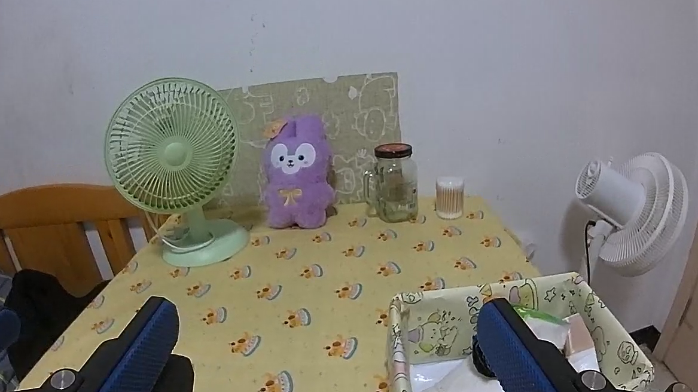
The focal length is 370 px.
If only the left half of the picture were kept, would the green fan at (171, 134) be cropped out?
no

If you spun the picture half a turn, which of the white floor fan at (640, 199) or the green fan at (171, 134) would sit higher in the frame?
the white floor fan

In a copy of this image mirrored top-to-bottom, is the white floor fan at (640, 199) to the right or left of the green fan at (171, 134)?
right

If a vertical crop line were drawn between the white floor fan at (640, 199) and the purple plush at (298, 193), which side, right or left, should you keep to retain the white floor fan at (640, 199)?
right

